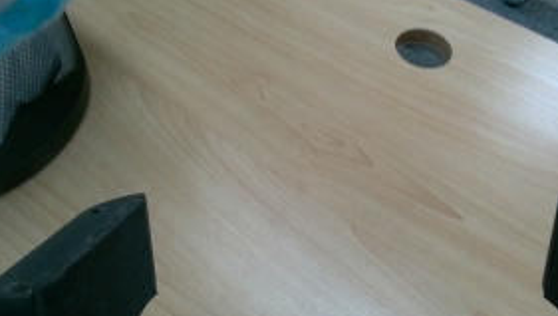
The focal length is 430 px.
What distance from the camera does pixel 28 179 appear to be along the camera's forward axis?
303 millimetres

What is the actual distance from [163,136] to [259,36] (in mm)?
127

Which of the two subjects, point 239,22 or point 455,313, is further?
point 239,22

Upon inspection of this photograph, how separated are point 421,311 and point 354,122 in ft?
0.48

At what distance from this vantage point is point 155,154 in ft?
1.03

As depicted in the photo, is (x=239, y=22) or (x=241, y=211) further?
(x=239, y=22)

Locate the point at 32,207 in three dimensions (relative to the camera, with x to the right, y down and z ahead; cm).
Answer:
(-16.1, 3.3, 29.1)

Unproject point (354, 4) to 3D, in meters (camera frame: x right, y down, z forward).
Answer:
(0.071, -0.143, 0.410)

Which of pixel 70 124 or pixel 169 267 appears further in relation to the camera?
pixel 70 124

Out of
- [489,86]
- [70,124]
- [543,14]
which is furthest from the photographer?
[543,14]

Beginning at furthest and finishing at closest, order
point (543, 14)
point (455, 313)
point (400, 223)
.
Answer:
point (543, 14) → point (400, 223) → point (455, 313)

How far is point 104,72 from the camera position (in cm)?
36.0

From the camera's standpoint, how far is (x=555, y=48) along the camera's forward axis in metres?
0.38

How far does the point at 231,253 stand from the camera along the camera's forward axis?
0.27m

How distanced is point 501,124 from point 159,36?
292 millimetres

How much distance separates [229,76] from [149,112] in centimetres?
6.9

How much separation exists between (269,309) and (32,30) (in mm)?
188

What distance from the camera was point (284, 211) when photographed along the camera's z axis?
0.29m

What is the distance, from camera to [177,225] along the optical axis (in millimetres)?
282

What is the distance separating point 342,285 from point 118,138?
0.19 metres

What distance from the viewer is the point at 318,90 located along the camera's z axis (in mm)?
349

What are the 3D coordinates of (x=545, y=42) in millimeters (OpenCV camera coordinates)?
(243, -105, 384)

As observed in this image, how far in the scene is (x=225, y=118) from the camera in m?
0.33
